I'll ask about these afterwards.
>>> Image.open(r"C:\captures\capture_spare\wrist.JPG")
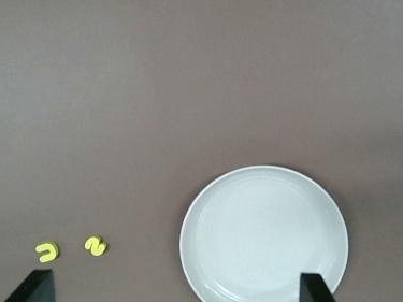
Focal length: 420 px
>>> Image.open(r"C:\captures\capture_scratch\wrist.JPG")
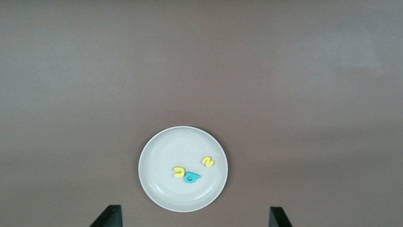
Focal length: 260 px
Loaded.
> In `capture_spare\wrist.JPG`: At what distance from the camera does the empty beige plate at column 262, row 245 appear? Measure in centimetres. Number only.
51.0
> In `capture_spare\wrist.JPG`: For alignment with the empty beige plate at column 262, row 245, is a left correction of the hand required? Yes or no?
No
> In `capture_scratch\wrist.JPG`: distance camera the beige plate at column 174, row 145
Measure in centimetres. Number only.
58.8
